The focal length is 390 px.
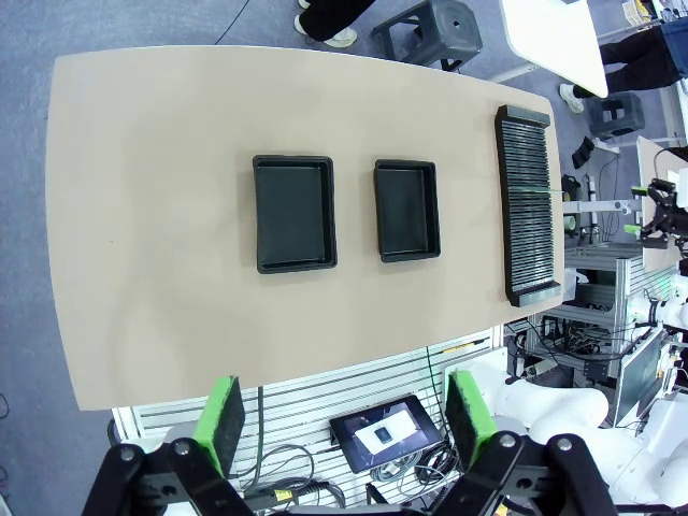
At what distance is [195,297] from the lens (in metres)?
0.592

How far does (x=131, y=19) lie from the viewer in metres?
1.171

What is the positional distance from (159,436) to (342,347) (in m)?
0.438

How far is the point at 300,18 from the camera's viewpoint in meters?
1.421

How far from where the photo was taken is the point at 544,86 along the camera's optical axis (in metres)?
2.278

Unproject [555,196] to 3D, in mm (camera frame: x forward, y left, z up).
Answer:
(953, -582, 184)

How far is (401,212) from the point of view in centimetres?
74.4

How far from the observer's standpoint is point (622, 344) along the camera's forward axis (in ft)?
4.987

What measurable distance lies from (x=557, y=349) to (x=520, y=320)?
0.303 m

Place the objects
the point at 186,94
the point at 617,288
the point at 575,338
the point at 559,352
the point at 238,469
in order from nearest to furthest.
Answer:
1. the point at 186,94
2. the point at 238,469
3. the point at 617,288
4. the point at 559,352
5. the point at 575,338

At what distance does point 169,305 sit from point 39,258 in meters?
1.009

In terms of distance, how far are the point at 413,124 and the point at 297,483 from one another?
0.855 meters

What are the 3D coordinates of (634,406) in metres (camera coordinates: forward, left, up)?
(1.586, -1.587, -0.789)

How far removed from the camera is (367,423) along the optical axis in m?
0.867

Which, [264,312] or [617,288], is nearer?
[264,312]

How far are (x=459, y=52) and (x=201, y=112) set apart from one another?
125.4 centimetres

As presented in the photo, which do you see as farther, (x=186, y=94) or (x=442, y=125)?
(x=442, y=125)

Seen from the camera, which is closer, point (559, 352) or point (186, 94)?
point (186, 94)

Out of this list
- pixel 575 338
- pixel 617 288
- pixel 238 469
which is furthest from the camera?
pixel 575 338

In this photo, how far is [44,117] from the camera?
107.2cm

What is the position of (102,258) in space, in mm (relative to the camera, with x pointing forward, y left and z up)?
(523, 378, 7)

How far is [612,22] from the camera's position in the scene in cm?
284.4

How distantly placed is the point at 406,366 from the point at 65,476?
152.0cm
